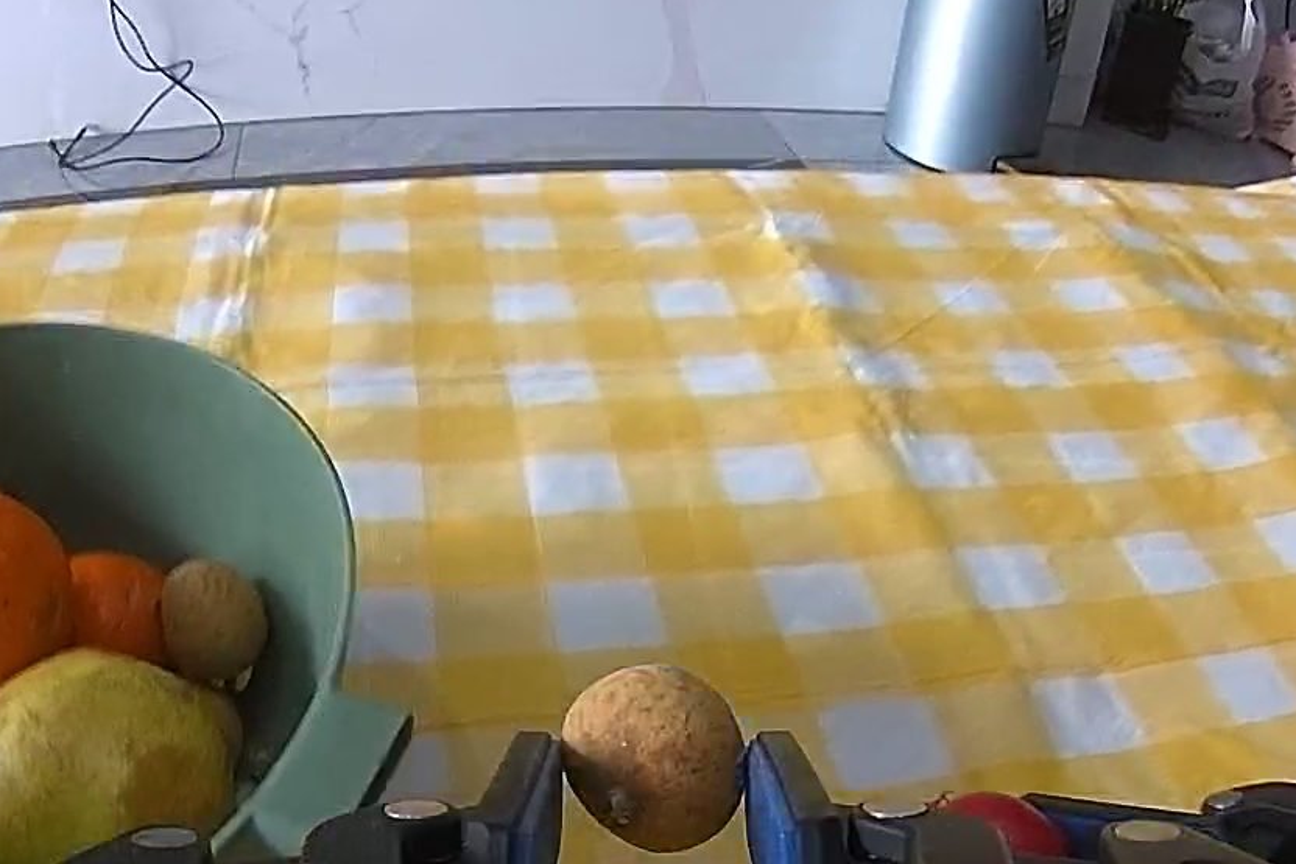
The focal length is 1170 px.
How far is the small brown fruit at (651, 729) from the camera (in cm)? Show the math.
Actual size ~ 2.5 cm
Edge pixels: (651, 663), (651, 853)
Size in the image = 853 - 663 = 190 px
Distance = focal length * actual size / size in the image = 1170 * 2.5 / 190 = 15.4 cm
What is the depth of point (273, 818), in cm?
16.3
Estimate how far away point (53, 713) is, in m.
0.19
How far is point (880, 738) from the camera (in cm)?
29.1
